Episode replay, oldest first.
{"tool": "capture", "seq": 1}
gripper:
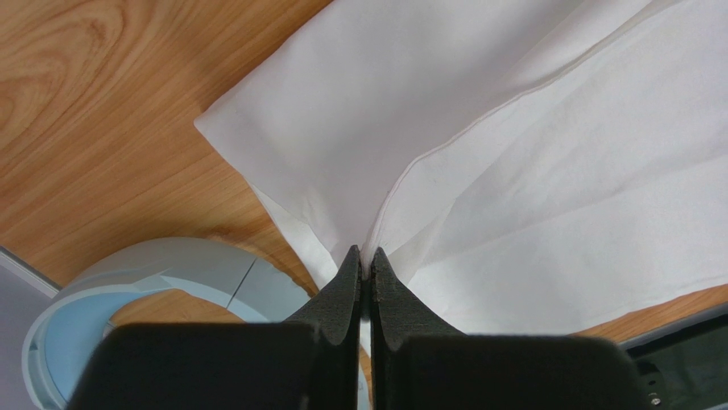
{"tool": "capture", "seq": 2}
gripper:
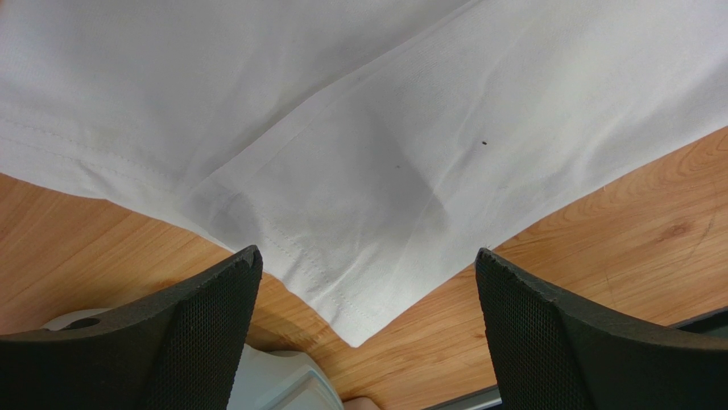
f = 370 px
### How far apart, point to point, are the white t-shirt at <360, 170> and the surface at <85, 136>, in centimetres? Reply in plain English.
Taking depth into account, the white t-shirt at <360, 170> and the surface at <85, 136> are 10.3 cm apart.

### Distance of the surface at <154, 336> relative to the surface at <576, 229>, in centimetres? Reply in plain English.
The distance from the surface at <576, 229> to the surface at <154, 336> is 19.2 cm.

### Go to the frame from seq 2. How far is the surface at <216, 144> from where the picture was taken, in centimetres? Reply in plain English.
Measured from the camera, the surface at <216, 144> is 14.1 cm away.

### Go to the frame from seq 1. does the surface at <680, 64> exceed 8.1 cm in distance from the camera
Yes.

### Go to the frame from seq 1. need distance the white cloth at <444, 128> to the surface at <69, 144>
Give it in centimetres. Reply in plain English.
The distance of the white cloth at <444, 128> from the surface at <69, 144> is about 19.4 cm.

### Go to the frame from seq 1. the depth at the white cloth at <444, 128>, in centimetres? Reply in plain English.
The white cloth at <444, 128> lies at roughly 19.0 cm from the camera.

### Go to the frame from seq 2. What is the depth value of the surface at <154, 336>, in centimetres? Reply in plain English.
From where the picture was taken, the surface at <154, 336> is about 7.5 cm away.

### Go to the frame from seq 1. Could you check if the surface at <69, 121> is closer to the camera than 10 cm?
No.

